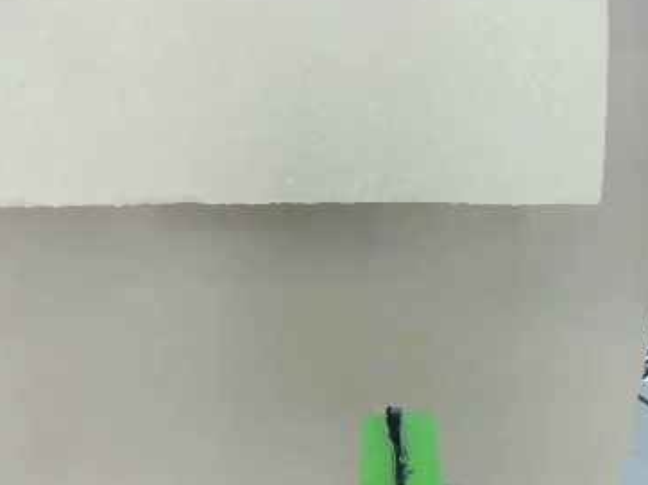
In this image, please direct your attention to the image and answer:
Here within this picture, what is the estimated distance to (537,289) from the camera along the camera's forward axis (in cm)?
40.5

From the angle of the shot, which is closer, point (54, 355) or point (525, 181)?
point (525, 181)

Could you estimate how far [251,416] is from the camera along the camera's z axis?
42.7 cm

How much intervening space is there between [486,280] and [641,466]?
135.9cm

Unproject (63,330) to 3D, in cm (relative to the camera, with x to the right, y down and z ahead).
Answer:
(-17.3, 5.7, 40.5)

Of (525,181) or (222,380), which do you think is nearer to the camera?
(525,181)

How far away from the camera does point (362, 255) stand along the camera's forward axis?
1.294ft

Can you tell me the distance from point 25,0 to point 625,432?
18.84 inches

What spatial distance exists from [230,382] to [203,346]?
31 mm

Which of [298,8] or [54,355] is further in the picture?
[54,355]

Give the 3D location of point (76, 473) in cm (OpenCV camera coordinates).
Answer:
(-18.7, 17.1, 44.0)

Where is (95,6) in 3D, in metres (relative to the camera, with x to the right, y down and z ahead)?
(-0.094, -0.097, 0.244)

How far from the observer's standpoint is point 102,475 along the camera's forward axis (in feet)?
1.447

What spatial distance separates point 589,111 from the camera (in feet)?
0.842

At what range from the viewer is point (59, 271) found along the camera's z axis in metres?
0.392

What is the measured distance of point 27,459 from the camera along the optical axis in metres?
0.436

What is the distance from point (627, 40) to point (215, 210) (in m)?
0.274

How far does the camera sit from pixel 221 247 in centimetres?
39.1

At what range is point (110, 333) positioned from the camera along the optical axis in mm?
406

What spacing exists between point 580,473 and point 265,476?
0.241 m

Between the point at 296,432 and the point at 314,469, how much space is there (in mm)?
35
